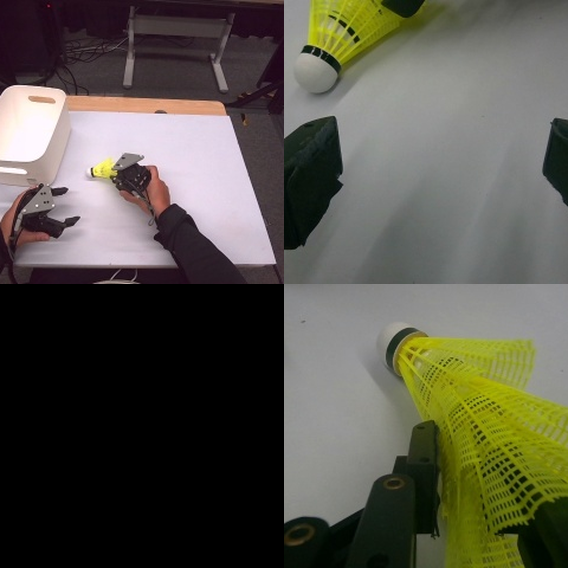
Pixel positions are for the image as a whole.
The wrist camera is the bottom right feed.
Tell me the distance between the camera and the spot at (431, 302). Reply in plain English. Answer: Around 189 millimeters.
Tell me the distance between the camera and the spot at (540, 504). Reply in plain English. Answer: Around 63 millimeters.
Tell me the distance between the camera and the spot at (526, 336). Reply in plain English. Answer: Around 184 millimeters.
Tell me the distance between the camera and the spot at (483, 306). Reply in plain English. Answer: Around 195 millimeters.
